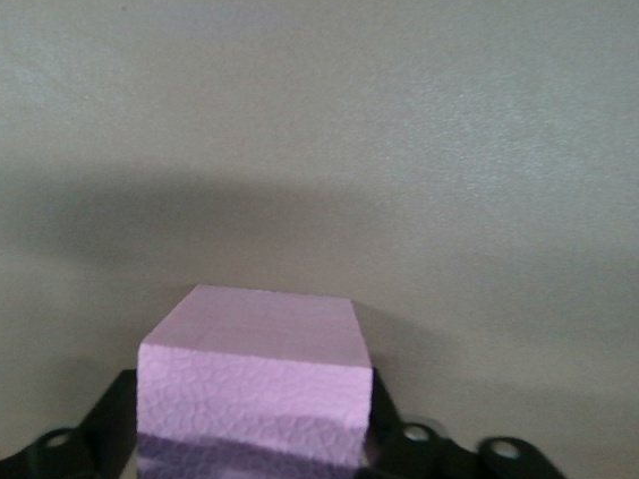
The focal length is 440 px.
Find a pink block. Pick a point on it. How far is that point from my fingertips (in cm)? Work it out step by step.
Where the fingertips would meet: pixel (250, 381), depth ≈ 16.4 cm
Pink block: pixel (255, 378), depth ≈ 11.0 cm
Ahead = object depth − fingertip depth = 11.0 − 16.4 = -5.4 cm
Right of the fingertips ≈ 0.5 cm
Down from the fingertips ≈ -2.0 cm
Straight-line distance = √(ahead² + right² + down²) = √((-5.4)² + 0.5² + (-2.0)²) = 5.8 cm
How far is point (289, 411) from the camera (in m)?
0.11
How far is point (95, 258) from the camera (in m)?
0.17
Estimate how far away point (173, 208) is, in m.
0.17
